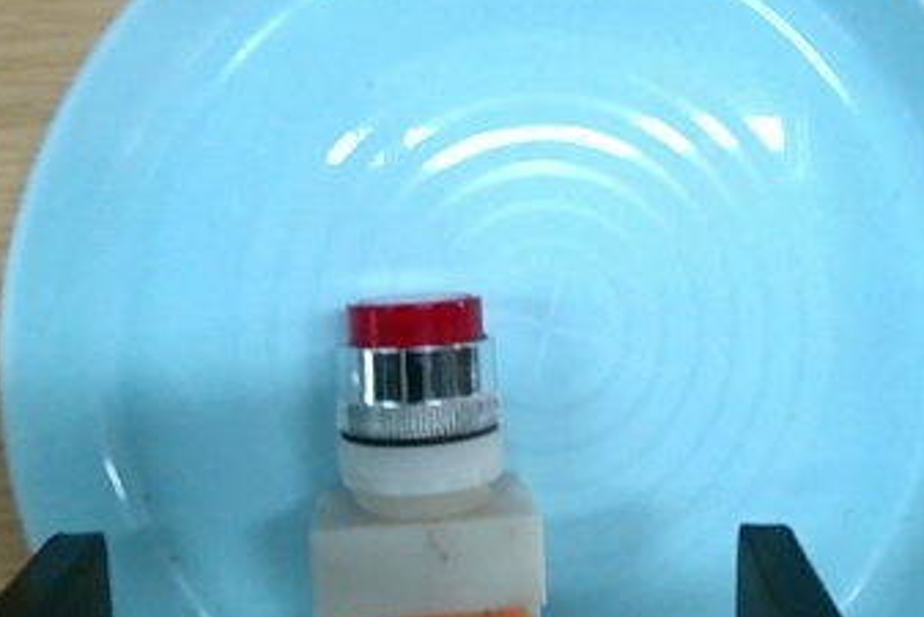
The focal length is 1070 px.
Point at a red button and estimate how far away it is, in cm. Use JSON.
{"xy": [418, 319], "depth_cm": 17.9}
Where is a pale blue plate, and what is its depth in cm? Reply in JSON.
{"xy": [582, 72], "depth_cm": 20.3}
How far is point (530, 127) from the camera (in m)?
0.201
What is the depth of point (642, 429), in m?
0.201
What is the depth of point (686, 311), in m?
0.203
